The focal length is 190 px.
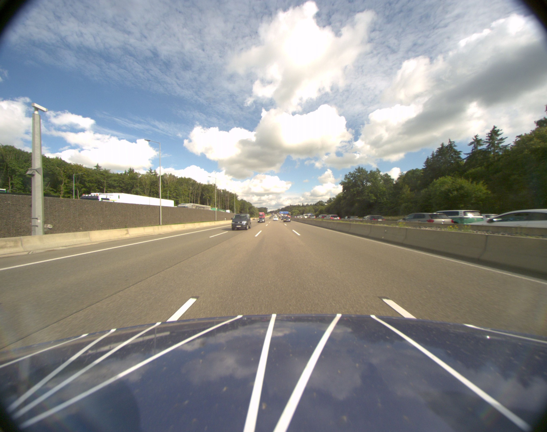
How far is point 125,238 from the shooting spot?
16.2 meters

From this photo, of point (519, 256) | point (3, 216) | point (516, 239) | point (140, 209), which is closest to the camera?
point (519, 256)

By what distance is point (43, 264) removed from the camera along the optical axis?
774 centimetres

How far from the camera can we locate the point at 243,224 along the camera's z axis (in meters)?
22.4

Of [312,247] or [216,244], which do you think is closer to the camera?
[312,247]

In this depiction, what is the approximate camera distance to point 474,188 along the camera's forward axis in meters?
33.4

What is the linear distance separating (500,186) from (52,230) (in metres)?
52.9

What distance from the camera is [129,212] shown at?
71.7 ft

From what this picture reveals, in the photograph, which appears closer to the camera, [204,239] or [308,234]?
[204,239]

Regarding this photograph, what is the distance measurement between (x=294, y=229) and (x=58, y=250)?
1888 cm

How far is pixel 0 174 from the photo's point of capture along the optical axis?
7899 cm

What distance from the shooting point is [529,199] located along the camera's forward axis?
85.3 ft

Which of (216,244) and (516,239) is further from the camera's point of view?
(216,244)

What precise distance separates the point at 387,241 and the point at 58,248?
18.9 meters

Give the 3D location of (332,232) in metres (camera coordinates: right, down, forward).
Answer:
(5.38, 1.30, 17.76)

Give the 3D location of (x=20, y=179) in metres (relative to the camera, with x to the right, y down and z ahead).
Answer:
(-102.13, -15.42, 77.32)

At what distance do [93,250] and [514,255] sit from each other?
18.0 metres

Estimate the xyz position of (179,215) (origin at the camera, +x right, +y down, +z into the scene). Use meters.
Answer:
(-16.45, -0.38, 33.11)

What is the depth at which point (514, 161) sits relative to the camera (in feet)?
95.5

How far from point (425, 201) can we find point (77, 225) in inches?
2774

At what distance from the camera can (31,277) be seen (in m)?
6.01

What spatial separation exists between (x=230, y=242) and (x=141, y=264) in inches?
239

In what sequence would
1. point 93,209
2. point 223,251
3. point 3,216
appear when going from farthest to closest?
point 93,209 → point 3,216 → point 223,251
